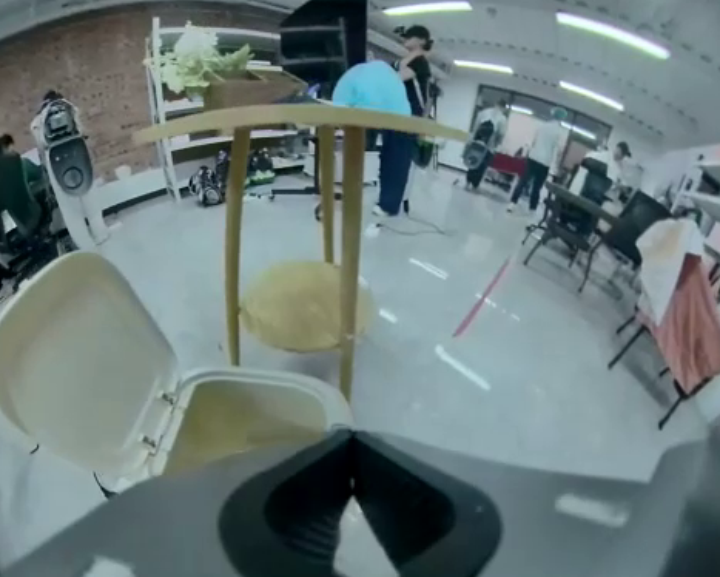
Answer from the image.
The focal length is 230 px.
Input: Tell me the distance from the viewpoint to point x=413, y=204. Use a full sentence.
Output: In this image, the depth of point x=413, y=204 is roughly 2.489 m.
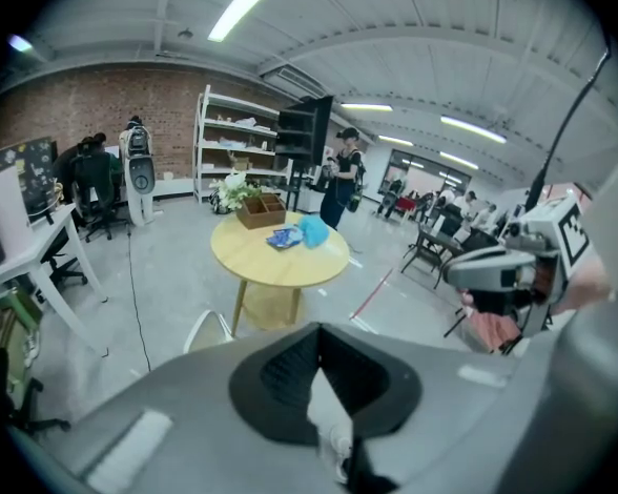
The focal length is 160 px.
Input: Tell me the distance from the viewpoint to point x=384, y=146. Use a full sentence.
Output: In this image, the depth of point x=384, y=146 is roughly 4.985 m.
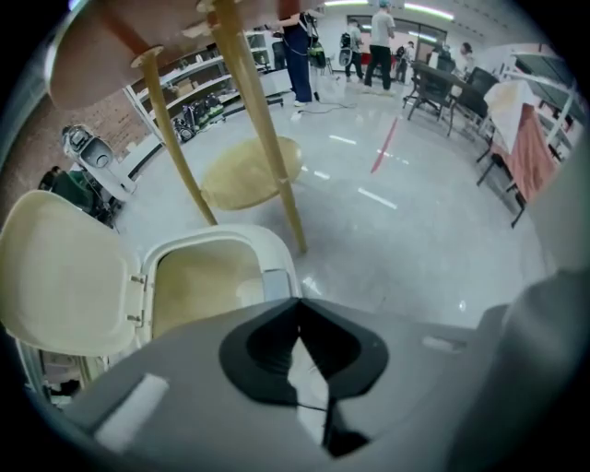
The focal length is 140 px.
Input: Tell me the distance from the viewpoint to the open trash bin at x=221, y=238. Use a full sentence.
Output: In this image, the depth of the open trash bin at x=221, y=238 is roughly 0.183 m.
